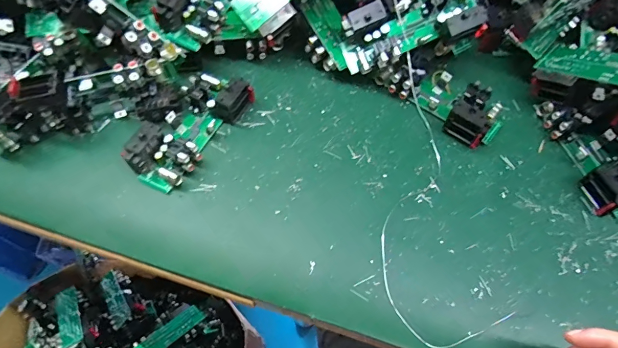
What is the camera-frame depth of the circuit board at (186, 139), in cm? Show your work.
Edge pixels: (242, 80), (150, 187)
Actual size parallel to the image plane ≈ 14.1 cm
Apparent size = √((242 − 150)² + (187 − 80)²) = 141 px
Focal length ≈ 370 px
Distance = focal length × actual size / apparent size = 370 × 14.1 / 141 = 37.0 cm
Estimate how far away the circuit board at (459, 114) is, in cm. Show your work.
Edge pixels: (422, 82), (498, 131)
Actual size parallel to the image plane ≈ 9.5 cm
Apparent size = √((498 − 422)² + (131 − 82)²) = 90 px
Distance = focal length × actual size / apparent size = 370 × 9.5 / 90 = 39.1 cm
